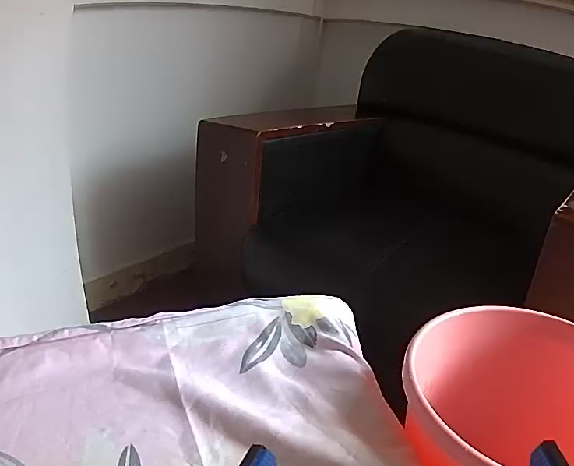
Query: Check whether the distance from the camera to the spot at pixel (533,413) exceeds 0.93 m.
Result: No
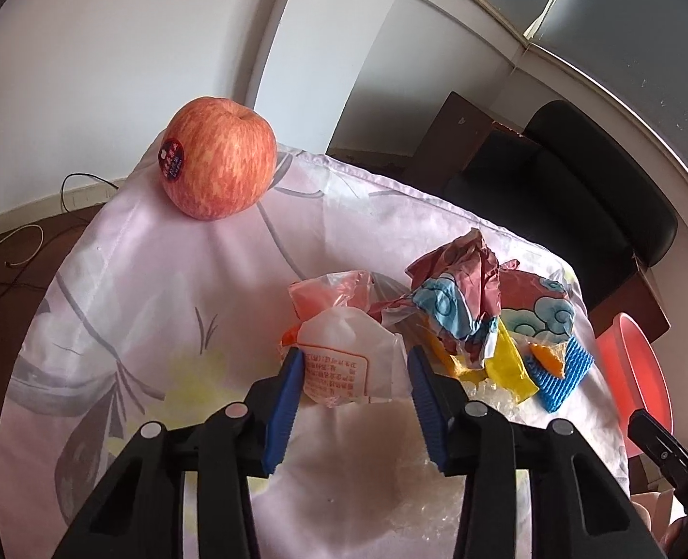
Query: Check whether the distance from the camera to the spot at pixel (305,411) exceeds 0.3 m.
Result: No
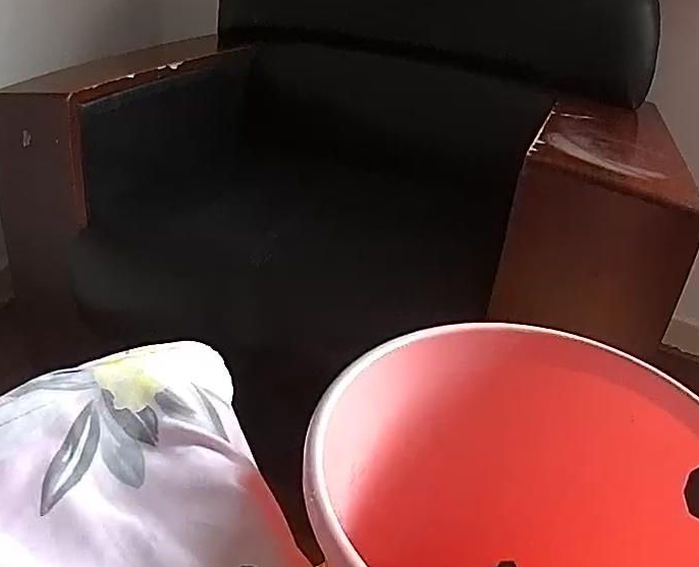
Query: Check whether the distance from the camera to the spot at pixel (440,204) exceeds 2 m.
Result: No
